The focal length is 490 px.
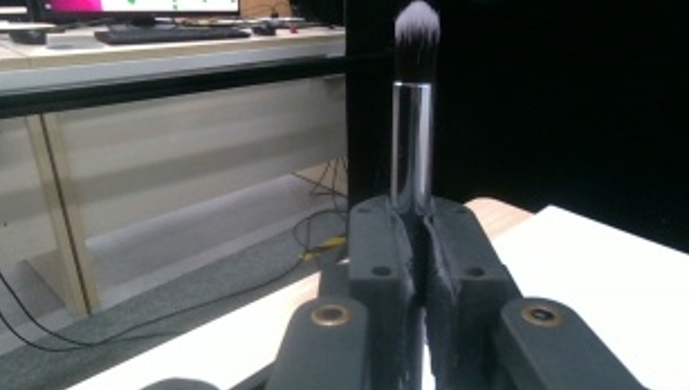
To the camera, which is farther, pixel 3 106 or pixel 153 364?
pixel 3 106

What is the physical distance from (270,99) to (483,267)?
1.643 meters

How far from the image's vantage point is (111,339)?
1.367 m

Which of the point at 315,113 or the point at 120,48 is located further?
the point at 315,113

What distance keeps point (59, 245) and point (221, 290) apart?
0.495 m

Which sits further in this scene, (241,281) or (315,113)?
(315,113)

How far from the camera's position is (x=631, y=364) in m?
0.381

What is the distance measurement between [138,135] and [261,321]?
3.557 feet

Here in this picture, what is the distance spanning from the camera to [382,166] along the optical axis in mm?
1567

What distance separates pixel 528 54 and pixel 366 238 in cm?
132.8

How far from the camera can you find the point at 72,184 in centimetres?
128.3

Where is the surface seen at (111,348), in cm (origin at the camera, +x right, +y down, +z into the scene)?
(-63.6, 42.0, 133.3)

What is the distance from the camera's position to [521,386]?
0.207 feet

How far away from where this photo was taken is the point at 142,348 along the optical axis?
1341 mm

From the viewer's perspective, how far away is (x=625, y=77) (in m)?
1.109

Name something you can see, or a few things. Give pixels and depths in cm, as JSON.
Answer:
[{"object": "makeup brush", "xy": [414, 108], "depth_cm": 9.5}]

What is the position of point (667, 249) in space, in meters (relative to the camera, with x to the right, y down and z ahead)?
(0.374, 0.064, 0.545)

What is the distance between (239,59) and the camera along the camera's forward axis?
1.372 metres
